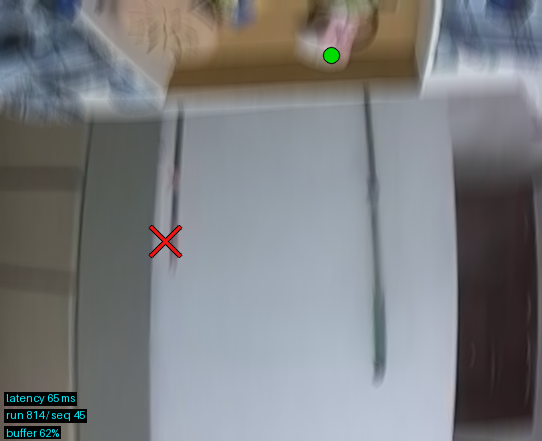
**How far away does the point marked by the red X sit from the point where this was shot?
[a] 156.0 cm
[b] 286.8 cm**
[a] 156.0 cm

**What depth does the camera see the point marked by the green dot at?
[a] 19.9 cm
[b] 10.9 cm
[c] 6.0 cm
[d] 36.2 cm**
[d] 36.2 cm

